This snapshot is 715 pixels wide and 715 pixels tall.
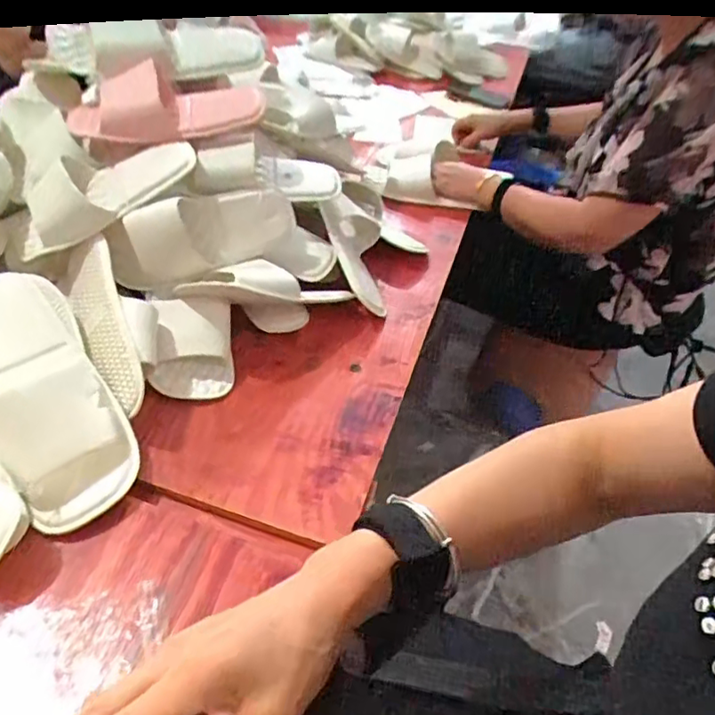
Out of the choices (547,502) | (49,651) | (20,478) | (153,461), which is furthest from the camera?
(153,461)

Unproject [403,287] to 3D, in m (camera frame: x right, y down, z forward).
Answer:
(0.065, -0.099, 0.822)

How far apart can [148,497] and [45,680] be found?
16.5 centimetres

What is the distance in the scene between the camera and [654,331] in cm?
102.8

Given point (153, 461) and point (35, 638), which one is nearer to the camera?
point (35, 638)

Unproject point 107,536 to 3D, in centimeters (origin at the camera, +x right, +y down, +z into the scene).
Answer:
(-22.5, 16.1, 52.1)

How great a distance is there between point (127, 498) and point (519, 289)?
761 millimetres

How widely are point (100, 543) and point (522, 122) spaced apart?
1040 mm

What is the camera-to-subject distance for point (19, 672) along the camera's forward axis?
42.8 cm

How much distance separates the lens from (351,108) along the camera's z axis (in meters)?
1.098

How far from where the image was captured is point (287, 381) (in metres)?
0.676

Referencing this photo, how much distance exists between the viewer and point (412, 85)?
1.085 m

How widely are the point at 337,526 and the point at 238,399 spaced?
7.25 inches

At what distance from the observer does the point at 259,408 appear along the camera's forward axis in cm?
63.9

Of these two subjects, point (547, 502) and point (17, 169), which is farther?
point (17, 169)

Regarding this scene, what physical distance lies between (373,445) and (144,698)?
401mm

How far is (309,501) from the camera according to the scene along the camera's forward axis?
56.4 cm

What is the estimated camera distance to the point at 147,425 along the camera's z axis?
58.7cm

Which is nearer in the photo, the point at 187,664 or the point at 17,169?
the point at 187,664

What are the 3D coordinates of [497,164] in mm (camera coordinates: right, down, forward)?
(288, -396, 1189)

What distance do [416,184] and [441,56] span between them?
0.284 m

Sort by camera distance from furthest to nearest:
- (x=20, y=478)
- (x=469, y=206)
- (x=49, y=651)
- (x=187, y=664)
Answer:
(x=469, y=206)
(x=20, y=478)
(x=49, y=651)
(x=187, y=664)

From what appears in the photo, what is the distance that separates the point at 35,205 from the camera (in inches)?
25.12
